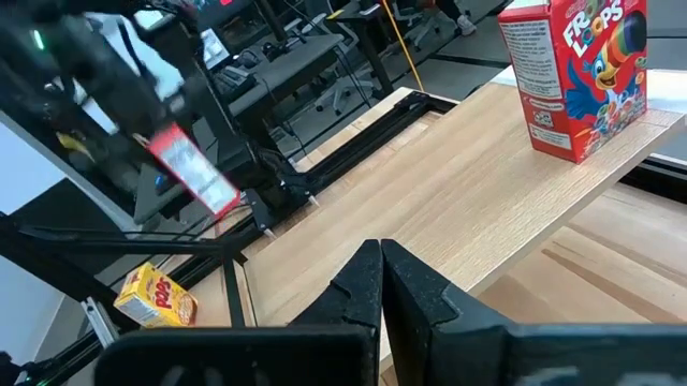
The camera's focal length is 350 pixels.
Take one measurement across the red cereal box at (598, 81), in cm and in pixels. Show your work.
True size ≈ 9.2 cm
Opposite edges: (517, 81), (645, 81)
Apparent size = 645 - 517 = 128 px
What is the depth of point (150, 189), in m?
1.08
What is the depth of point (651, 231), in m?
0.35
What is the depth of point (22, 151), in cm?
280.7
